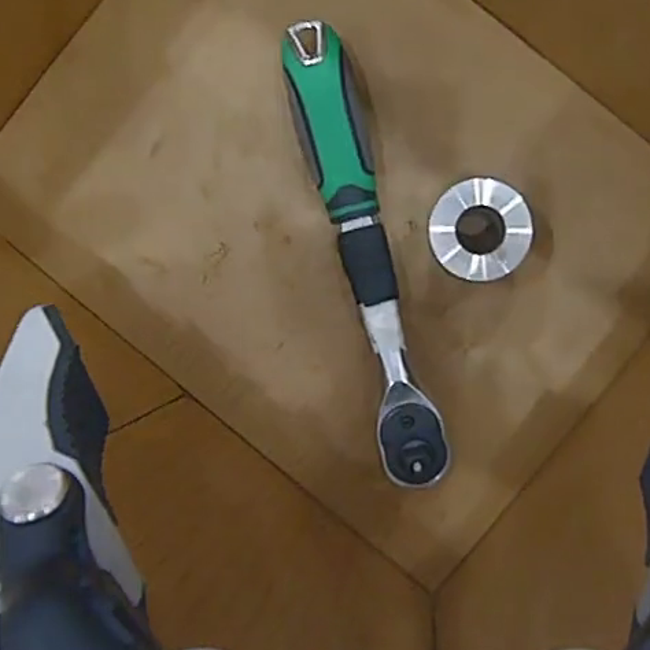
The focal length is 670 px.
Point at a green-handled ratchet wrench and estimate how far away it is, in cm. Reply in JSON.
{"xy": [313, 62], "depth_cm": 27.6}
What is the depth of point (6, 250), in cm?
28.6
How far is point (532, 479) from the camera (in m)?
0.299
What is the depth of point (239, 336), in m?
0.295
